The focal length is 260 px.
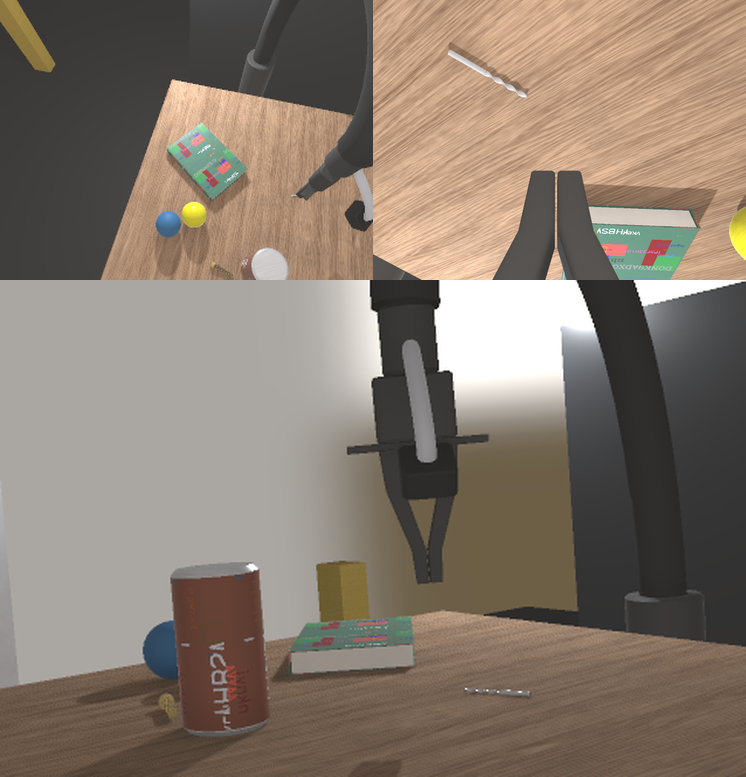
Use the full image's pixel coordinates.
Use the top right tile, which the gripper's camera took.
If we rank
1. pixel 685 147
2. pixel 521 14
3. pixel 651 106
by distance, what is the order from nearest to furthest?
1. pixel 521 14
2. pixel 651 106
3. pixel 685 147

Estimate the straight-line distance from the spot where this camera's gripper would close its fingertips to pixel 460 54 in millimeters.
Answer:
115

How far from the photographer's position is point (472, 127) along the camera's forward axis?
20.4 centimetres

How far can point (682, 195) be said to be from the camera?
0.806 ft

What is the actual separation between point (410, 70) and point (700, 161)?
0.23 metres

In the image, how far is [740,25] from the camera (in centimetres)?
15.8

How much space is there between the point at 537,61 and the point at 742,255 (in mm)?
243

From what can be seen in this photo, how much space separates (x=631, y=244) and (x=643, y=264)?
0.136 feet

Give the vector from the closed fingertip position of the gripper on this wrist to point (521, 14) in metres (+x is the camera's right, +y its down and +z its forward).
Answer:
(-0.021, -0.093, 0.048)

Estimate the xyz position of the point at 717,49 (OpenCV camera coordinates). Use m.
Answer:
(0.101, -0.058, 0.167)

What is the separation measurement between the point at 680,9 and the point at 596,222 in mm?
179

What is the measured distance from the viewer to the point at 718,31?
6.32 inches

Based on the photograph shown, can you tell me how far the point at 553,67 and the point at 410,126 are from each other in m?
0.12

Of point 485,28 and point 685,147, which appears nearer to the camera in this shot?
point 485,28

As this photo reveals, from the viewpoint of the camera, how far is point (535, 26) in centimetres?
16.0

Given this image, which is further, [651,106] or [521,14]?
[651,106]

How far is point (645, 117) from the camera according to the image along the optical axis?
197 mm

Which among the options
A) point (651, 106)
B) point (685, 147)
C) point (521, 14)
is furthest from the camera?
point (685, 147)

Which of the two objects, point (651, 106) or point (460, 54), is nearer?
point (460, 54)

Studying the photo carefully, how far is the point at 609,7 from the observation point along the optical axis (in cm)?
15.3

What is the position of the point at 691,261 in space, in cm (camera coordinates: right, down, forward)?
(15.8, 14.5, 31.2)

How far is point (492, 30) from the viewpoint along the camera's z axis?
162mm

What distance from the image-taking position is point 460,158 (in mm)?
222

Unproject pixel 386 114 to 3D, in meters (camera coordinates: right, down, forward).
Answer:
(-0.131, -0.019, 0.198)

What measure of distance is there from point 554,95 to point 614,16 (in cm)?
6.3

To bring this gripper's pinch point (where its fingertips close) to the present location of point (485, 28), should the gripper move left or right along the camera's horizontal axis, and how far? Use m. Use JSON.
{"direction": "left", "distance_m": 0.044}
